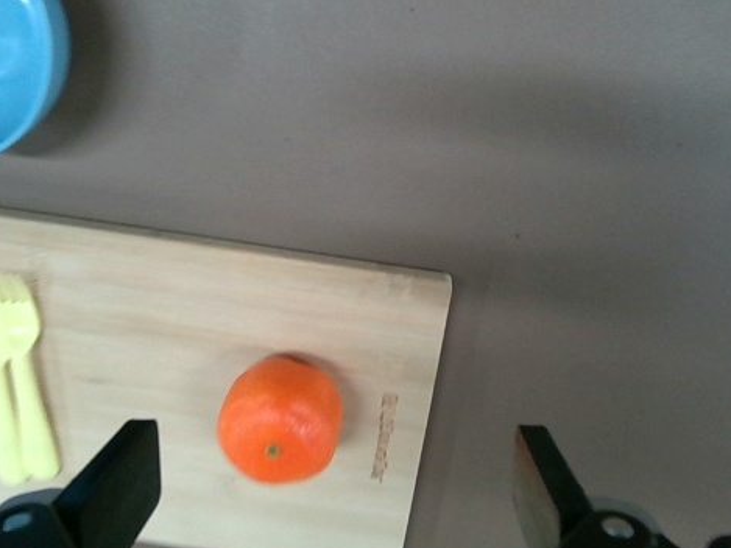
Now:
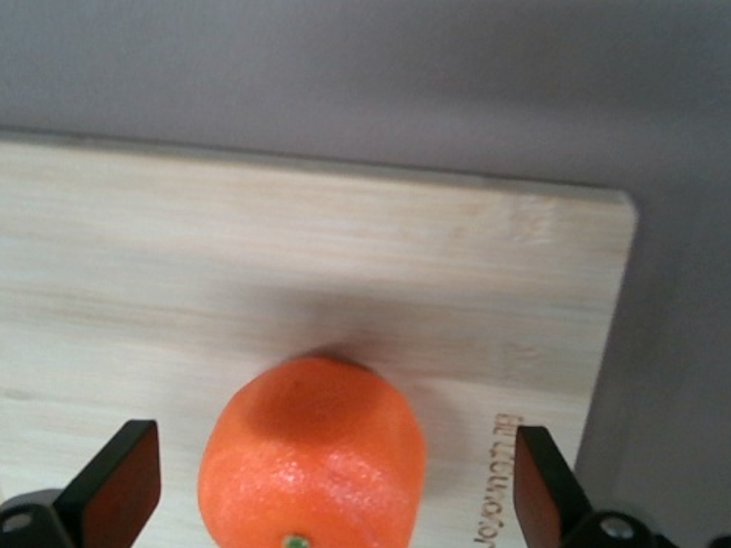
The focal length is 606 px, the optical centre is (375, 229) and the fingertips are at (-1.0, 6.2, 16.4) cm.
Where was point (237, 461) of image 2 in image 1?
[243, 407]
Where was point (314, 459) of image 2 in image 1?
[284, 405]
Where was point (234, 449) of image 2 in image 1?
[241, 401]
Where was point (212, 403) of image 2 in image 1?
[220, 386]
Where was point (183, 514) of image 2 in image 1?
[192, 461]
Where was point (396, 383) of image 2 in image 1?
[327, 374]
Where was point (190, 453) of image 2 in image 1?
[201, 419]
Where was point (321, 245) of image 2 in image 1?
[290, 295]
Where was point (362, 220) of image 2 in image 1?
[313, 283]
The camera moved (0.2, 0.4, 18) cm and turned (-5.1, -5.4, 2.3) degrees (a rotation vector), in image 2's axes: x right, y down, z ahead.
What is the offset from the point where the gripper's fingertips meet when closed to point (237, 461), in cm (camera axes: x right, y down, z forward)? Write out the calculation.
Same point in image 1: (243, 407)
Lens distortion: small
Corrected for the turn = (243, 407) rotated by (5.1, 5.4, -2.3) degrees = (310, 351)
Shift in y = 351 - 461 = -110 px
Pixels from centre = 351 - 229 = 122 px
Depth = (focal length · move down - pixels from centre · move ahead) / shift = (606 · 0.4 - 122 · 18) / (-110) = (242.4 - 2196) / (-110) = -1953.6 / (-110) = 17.8 cm
Right of the camera = (x - centre x) · depth / focal length = (237 - 375) · 17.8 / 606 = -4.1 cm
Down from the camera = (y - centre y) · depth / focal length = (461 - 229) · 17.8 / 606 = 6.8 cm
Offset = (right, down, depth) - fingertips = (-4.1, 6.8, 17.8) - (-1.0, 6.2, 16.4) = (-3.1, 0.6, 1.4) cm
Between the fingers? maybe
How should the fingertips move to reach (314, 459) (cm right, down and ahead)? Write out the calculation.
Same point in image 1: (284, 405)
Lens distortion: small
Corrected for the turn = (284, 405) rotated by (5.1, 5.4, -2.3) degrees = (349, 349)
Shift in y = 349 - 459 = -110 px
Pixels from centre = 349 - 229 = 120 px
Depth = (focal length · move down - pixels from centre · move ahead) / shift = (606 · 0.4 - 120 · 18) / (-110) = (242.4 - 2160) / (-110) = -1917.6 / (-110) = 17.4 cm
Right of the camera = (x - centre x) · depth / focal length = (314 - 375) · 17.4 / 606 = -1.8 cm
Down from the camera = (y - centre y) · depth / focal length = (459 - 229) · 17.4 / 606 = 6.6 cm
Offset = (right, down, depth) - fingertips = (-1.8, 6.6, 17.4) - (-1.0, 6.2, 16.4) = (-0.8, 0.4, 1.0) cm
Between the fingers? maybe
